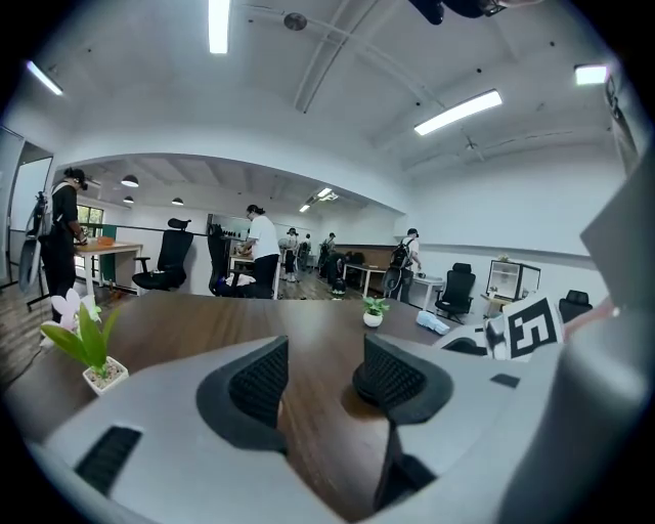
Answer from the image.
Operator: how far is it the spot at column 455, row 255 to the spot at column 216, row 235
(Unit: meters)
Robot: Best guess: 3.85 m.
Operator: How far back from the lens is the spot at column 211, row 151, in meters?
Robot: Approximately 1.65 m.
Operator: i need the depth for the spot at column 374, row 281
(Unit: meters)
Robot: 4.44 m.
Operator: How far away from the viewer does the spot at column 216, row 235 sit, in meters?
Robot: It's 1.58 m away.
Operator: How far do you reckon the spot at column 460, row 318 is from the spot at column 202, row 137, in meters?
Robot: Estimated: 5.12 m.
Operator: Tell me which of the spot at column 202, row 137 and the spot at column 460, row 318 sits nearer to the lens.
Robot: The spot at column 202, row 137 is in front.
